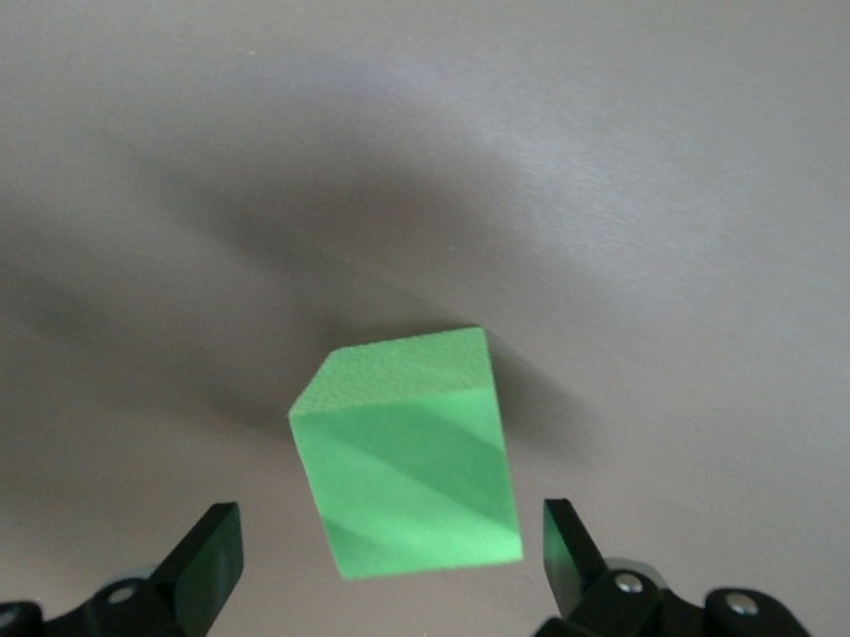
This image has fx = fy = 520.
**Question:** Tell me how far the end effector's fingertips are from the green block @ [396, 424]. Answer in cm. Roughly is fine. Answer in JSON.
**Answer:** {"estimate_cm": 4}

